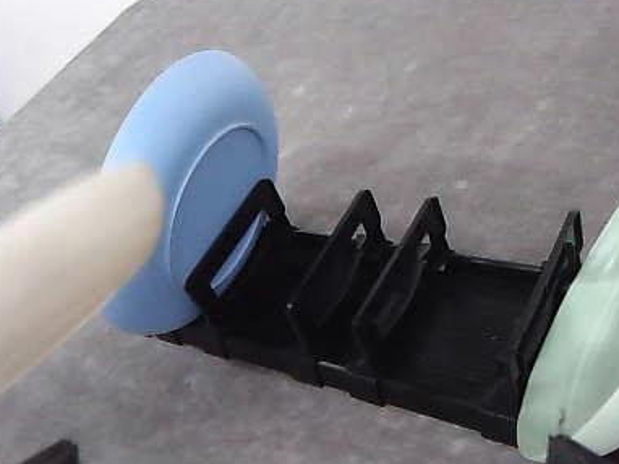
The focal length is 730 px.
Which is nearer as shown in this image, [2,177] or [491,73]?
[491,73]

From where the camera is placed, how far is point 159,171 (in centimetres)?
42.1

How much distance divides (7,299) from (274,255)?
263 mm

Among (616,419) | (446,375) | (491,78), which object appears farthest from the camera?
(491,78)

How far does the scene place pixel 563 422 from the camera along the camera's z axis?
35.1 centimetres

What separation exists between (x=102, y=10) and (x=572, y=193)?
2.979 feet

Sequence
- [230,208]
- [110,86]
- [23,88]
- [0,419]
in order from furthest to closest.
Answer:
[23,88]
[110,86]
[0,419]
[230,208]

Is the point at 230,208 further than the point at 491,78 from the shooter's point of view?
No

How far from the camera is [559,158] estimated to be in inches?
21.28

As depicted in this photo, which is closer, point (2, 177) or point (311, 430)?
point (311, 430)

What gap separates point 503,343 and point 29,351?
0.268m

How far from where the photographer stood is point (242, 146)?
0.491 meters

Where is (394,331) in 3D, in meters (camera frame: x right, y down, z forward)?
(0.053, 0.063, 0.456)

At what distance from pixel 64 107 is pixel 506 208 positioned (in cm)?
62.0

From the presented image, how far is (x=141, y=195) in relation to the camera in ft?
1.340

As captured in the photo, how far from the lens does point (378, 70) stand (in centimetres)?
71.8

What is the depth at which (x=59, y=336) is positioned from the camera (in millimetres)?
347

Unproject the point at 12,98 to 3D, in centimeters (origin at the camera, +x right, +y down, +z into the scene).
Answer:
(-64.4, -28.8, 162.5)

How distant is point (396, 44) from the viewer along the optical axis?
2.413 feet

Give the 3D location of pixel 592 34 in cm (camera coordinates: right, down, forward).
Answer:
(23.6, -16.3, 62.7)

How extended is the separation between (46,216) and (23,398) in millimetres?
282

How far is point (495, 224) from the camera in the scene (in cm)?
51.9

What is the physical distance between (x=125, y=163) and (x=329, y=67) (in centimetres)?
38.8
